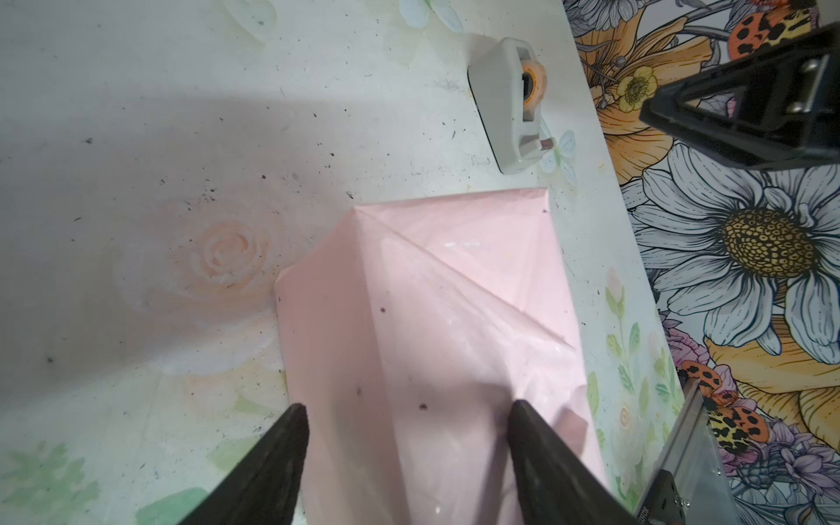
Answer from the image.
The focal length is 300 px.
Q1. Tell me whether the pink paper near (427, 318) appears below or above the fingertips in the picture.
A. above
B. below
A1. A

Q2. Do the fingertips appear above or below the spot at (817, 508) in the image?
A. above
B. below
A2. A

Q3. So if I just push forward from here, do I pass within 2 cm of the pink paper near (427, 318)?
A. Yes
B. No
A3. B

